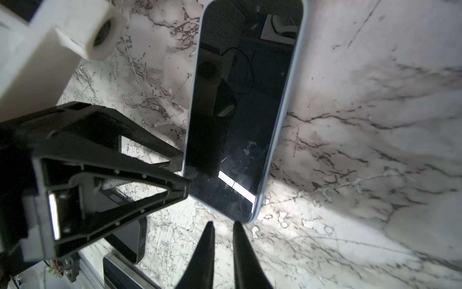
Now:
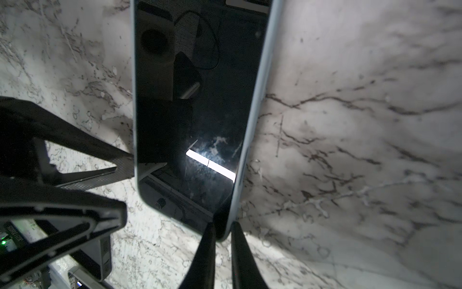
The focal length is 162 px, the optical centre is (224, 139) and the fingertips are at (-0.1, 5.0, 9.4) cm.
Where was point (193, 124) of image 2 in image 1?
[231, 132]
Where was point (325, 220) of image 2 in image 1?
[329, 205]
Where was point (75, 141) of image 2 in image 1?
[147, 139]
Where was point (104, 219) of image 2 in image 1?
[175, 190]
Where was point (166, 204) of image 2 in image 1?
[204, 193]
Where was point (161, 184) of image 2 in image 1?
[201, 177]
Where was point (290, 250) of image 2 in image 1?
[302, 229]
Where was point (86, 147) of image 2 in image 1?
[153, 144]
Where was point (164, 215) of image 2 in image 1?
[201, 202]
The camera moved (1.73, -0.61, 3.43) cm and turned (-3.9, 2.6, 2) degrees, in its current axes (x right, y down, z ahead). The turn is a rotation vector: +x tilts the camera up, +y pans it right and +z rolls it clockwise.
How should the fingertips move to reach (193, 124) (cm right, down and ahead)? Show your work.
Match in image 1: (231, 132)
Lens distortion: small
Without the rotation = (231, 132) rotated by (3.9, -2.6, -2) degrees = (223, 121)
Disparity in x = 223 - 193 = 30 px
Pixels from centre = 223 - 224 = -1 px
Depth = (focal length * move right - pixels from centre * move ahead) / disparity = (162 * 1.73 - (-1) * 3.43) / 30 = (280.26 - (-3.43)) / 30 = 283.69 / 30 = 9.5 cm
Right of the camera = (x - centre x) * depth / focal length = (193 - 224) * 9.5 / 162 = -1.8 cm
Down from the camera = (y - centre y) * depth / focal length = (124 - 139) * 9.5 / 162 = -0.9 cm
From the fingertips = (right, down, depth) - fingertips = (-1.8, -0.9, 9.5) - (-0.1, 5.0, 9.4) = (-1.7, -5.9, 0.1) cm
Is that point where the fingertips would close? no
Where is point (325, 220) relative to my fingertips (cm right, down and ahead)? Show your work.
Match in image 1: (329, 205)
Lens distortion: small
Without the rotation = (329, 205) rotated by (3.9, -2.6, -2) degrees = (318, 188)
Disparity in y = 188 - 220 = -32 px
Pixels from centre = 188 - 139 = 49 px
Depth = (focal length * move down - pixels from centre * move ahead) / disparity = (162 * (-0.61) - 49 * 3.43) / (-32) = (-98.82 - 168.07) / (-32) = -266.89 / (-32) = 8.3 cm
Right of the camera ~ 5.2 cm
Down from the camera ~ 4.0 cm
From the fingertips = (right, down, depth) - fingertips = (5.2, 4.0, 8.3) - (-0.1, 5.0, 9.4) = (5.3, -1.0, -1.1) cm
Is that point where the fingertips would close? no
